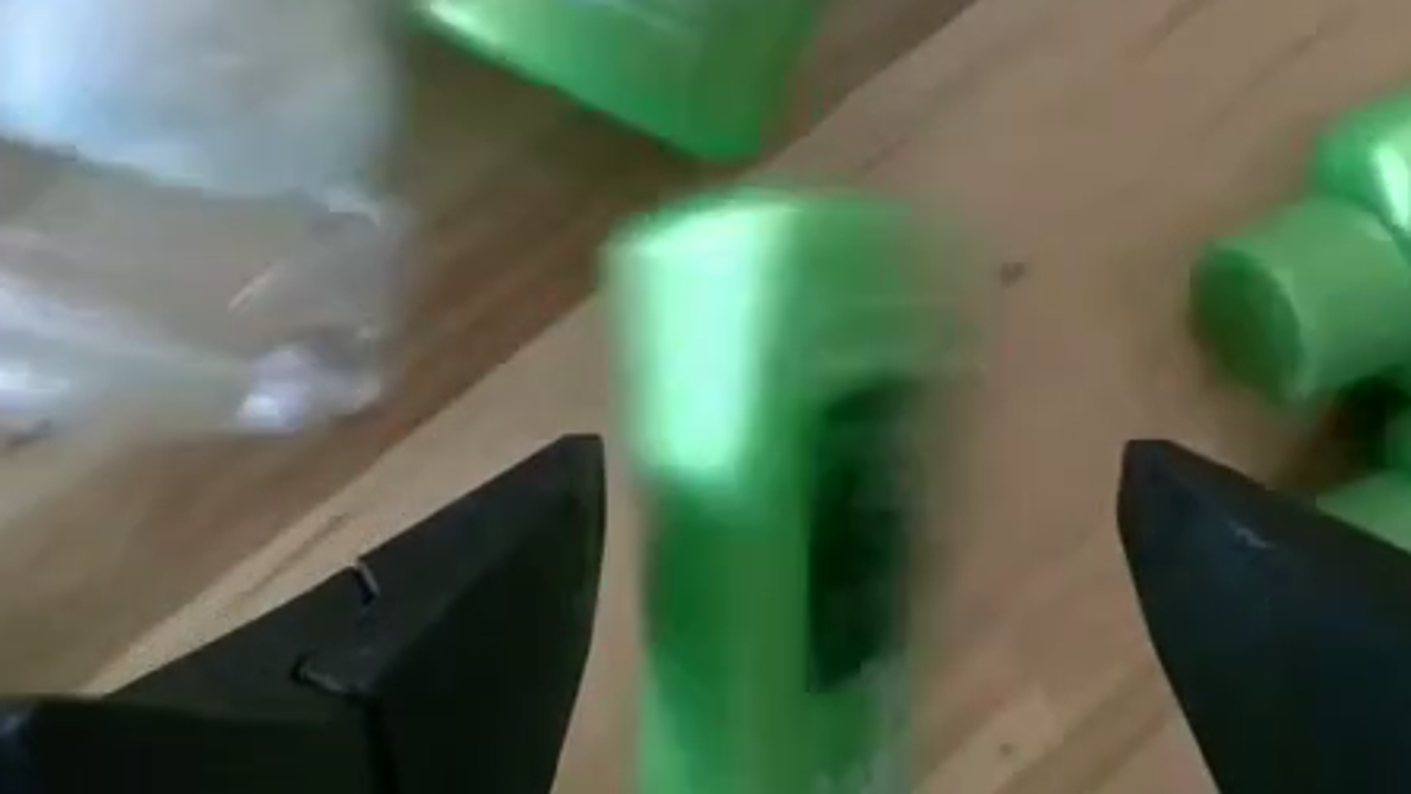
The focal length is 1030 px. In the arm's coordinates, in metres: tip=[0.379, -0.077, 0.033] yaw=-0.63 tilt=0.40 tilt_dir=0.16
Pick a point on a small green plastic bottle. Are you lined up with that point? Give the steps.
Small green plastic bottle: at (776, 520)
Where the gripper would land: (860, 488)
Gap right in the picture ≈ -0.012 m
Gap up in the picture ≈ 0.000 m
Picture right, in the arm's axes = (cos(yaw), sin(yaw)) = (cos(-0.63), sin(-0.63)) = (0.808, -0.589)
Picture up, in the arm's axes = (-sin(yaw), cos(yaw)) = (0.589, 0.808)
Move = gap right × picture right + gap up × picture up = -0.012 × (0.808, -0.589) + 0.000 × (0.589, 0.808) = (-0.010, 0.007) m
Goal = tip + move = (0.379, -0.077) + (-0.010, 0.007) = (0.369, -0.070) m
Distance to move = √((-0.010)² + 0.007²) = 0.012 m
Lined up (within 0.02 m)? 0.012 < 0.02, so yes
